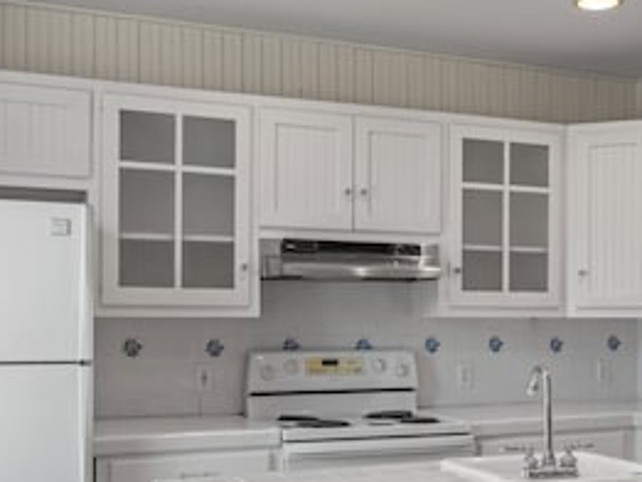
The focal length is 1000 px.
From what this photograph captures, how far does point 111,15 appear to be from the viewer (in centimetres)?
415

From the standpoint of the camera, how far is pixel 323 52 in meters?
4.44

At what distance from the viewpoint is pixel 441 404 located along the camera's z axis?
14.9 ft

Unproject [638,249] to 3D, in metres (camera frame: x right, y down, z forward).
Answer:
(1.39, 0.04, 4.27)

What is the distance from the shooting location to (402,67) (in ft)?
14.9

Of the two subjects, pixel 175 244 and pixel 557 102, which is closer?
pixel 175 244

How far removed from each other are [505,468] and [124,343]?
6.51 ft

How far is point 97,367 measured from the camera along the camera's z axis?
13.3ft

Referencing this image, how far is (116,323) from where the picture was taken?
4.08 metres

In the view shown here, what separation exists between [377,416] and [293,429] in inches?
23.9

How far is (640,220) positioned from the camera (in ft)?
14.0

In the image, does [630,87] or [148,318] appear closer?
[148,318]

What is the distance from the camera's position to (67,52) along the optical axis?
4.10 m

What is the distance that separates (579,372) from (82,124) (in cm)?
256

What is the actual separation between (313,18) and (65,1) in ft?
3.09

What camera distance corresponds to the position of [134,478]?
11.6 ft

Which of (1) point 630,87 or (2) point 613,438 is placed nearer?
(2) point 613,438

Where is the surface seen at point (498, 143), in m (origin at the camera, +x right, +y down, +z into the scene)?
(0.78, -0.43, 4.38)

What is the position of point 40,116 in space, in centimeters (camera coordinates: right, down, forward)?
(-99, -44, 377)

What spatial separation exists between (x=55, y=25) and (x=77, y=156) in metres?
0.62

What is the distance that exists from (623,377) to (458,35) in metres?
1.89
